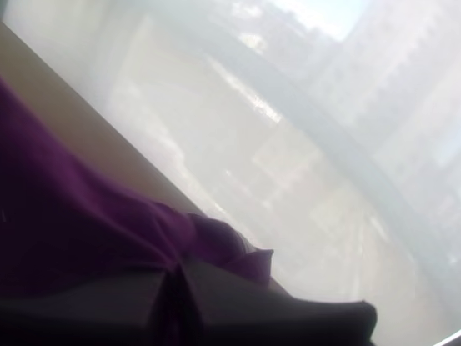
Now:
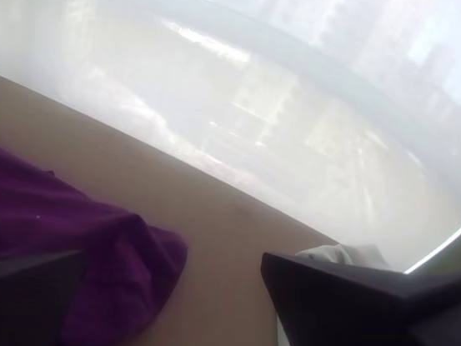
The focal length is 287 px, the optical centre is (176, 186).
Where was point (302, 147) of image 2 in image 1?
[306, 218]
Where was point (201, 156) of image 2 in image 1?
[207, 199]
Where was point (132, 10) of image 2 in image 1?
[184, 41]
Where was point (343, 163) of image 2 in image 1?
[340, 242]
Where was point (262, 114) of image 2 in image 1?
[278, 177]
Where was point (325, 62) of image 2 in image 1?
[352, 145]
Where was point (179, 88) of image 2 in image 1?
[207, 130]
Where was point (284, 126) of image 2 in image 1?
[295, 194]
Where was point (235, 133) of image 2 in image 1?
[247, 188]
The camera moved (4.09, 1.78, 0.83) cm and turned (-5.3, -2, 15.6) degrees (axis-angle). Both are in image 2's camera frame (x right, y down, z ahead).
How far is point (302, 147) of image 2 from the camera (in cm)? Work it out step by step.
Same point in image 1: (306, 218)
Lens distortion: too large to triangulate
Depth ~ 58.5 cm
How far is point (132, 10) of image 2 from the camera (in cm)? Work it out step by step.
Same point in image 1: (184, 41)
Lens distortion: too large to triangulate
Depth ~ 53.6 cm
